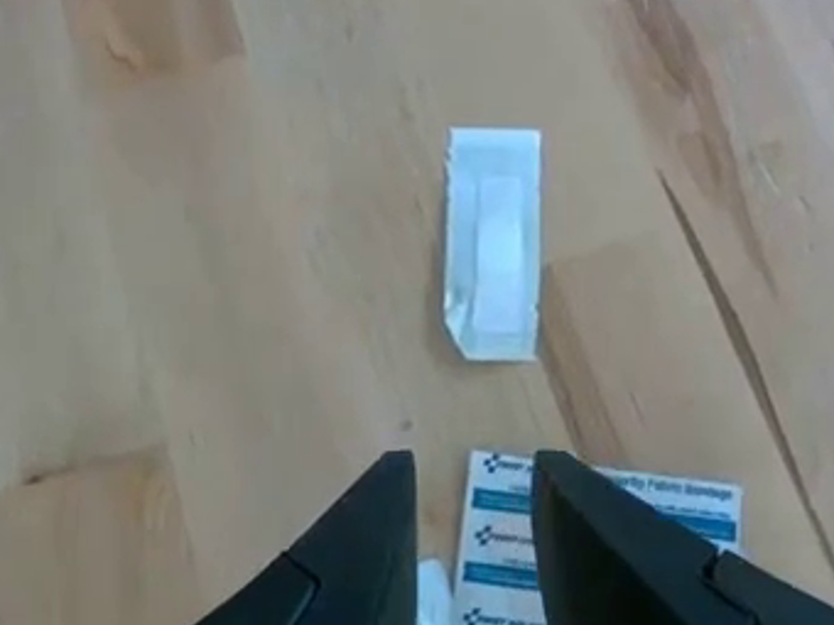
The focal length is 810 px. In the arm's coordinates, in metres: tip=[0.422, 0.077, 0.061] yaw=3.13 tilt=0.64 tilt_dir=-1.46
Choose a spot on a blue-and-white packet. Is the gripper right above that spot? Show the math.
Blue-and-white packet: pixel (508, 618)
Going straight down, the gripper lands at: (491, 532)
Error right in the picture ≈ 0.004 m
Error up in the picture ≈ -0.018 m
Picture right, in the arm's axes = (cos(yaw), sin(yaw)) = (cos(3.13), sin(3.13)) = (-1.000, 0.012)
Picture up, in the arm's axes = (-sin(yaw), cos(yaw)) = (-0.012, -1.000)
Move = error right × picture right + error up × picture up = 0.004 × (-1.000, 0.012) + (-0.018) × (-0.012, -1.000) = (-0.004, 0.018) m
Goal = tip + move = (0.422, 0.077) + (-0.004, 0.018) = (0.418, 0.095) m
Distance to move = √((-0.004)² + 0.018²) = 0.018 m
Lined up (within 0.02 m)? 0.018 < 0.02, so yes
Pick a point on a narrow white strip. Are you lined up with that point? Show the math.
Narrow white strip: pixel (491, 241)
Going straight down, the gripper lands at: (491, 532)
Error right in the picture ≈ 0.001 m
Error up in the picture ≈ 0.067 m
Picture right, in the arm's axes = (cos(yaw), sin(yaw)) = (cos(3.13), sin(3.13)) = (-1.000, 0.012)
Picture up, in the arm's axes = (-sin(yaw), cos(yaw)) = (-0.012, -1.000)
Move = error right × picture right + error up × picture up = 0.001 × (-1.000, 0.012) + 0.067 × (-0.012, -1.000) = (-0.002, -0.067) m
Goal = tip + move = (0.422, 0.077) + (-0.002, -0.067) = (0.420, 0.010) m
Distance to move = √((-0.002)² + (-0.067)²) = 0.067 m
Lined up (within 0.02 m)? 0.067 ≥ 0.02, so no
